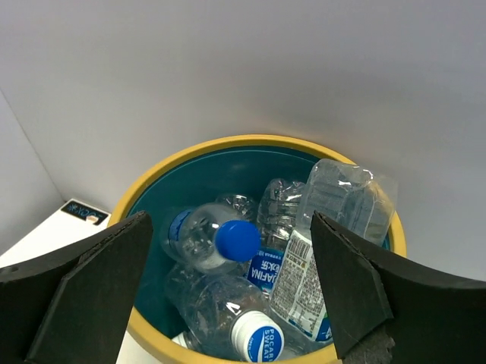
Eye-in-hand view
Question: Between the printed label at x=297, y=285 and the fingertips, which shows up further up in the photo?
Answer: The fingertips

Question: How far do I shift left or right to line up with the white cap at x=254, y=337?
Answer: Right by 1.4 cm

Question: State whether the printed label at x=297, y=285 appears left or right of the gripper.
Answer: Right

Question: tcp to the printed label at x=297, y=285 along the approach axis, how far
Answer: 0.8 cm

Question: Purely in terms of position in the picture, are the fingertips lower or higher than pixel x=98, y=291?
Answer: Higher

